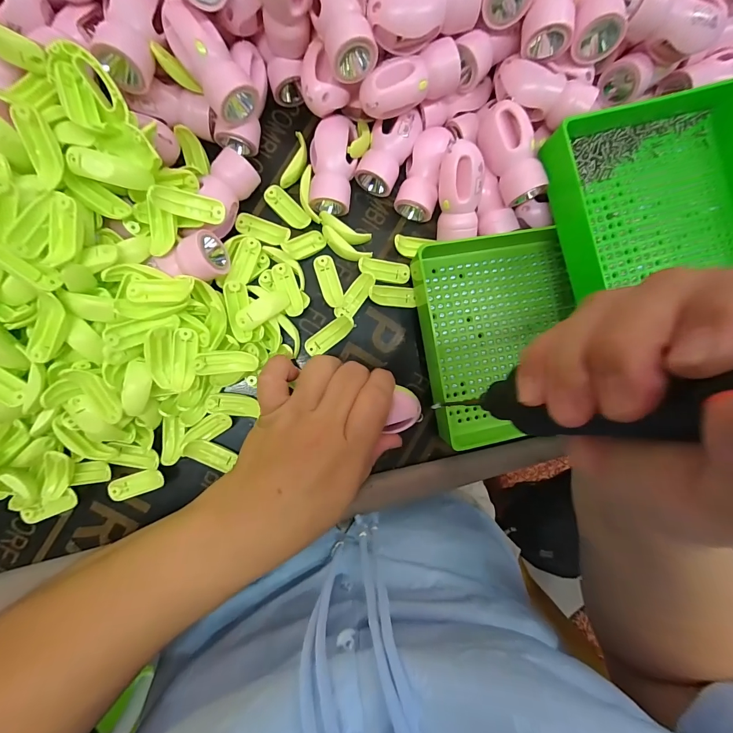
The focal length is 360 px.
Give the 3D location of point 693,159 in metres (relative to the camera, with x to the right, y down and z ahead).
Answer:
(0.246, -0.156, 0.268)

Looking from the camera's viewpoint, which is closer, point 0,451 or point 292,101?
point 0,451

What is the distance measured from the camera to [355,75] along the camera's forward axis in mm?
221

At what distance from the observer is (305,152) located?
0.265 meters

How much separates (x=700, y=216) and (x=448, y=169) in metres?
0.198

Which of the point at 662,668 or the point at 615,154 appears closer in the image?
the point at 662,668

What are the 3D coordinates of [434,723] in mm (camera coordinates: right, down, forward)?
(28, 147, 146)

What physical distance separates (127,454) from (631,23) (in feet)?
1.453

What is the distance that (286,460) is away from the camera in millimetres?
222

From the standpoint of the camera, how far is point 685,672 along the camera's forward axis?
0.213 metres

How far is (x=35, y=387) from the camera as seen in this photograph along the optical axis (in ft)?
0.685

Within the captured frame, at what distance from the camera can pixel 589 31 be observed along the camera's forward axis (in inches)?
8.73

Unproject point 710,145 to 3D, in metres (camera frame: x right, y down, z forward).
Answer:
(0.259, -0.167, 0.267)

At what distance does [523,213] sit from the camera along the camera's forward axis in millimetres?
276

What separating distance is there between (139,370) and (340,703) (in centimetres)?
20.8

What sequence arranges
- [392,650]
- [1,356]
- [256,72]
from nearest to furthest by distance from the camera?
[392,650] < [1,356] < [256,72]

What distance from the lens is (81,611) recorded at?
204 mm

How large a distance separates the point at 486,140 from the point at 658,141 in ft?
0.430

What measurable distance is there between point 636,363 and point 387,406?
0.471 ft

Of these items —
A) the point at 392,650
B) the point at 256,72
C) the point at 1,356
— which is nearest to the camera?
the point at 392,650

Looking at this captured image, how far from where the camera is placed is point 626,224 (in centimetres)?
26.1

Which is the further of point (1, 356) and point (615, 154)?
point (615, 154)

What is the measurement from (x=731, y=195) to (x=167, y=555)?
46.4 cm
